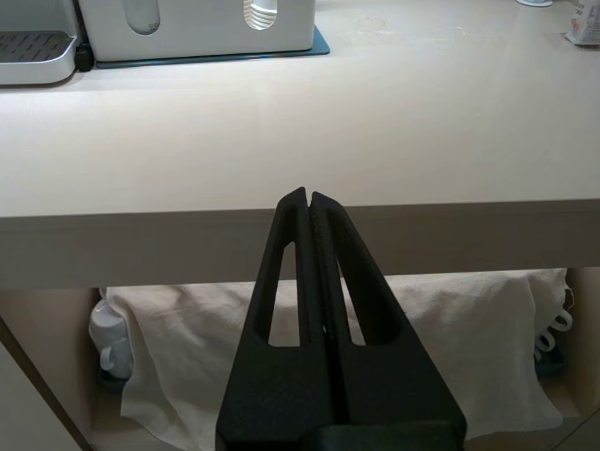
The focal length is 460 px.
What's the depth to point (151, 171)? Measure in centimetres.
It's roughly 40.6 centimetres from the lens.
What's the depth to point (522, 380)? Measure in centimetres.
It's roughly 75.1 centimetres from the lens.
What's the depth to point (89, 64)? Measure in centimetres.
It's roughly 54.4 centimetres from the lens.
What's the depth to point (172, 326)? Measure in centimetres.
It's roughly 68.5 centimetres from the lens.
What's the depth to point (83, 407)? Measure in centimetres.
It's roughly 67.3 centimetres from the lens.
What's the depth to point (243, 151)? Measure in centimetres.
It's roughly 43.5 centimetres from the lens.
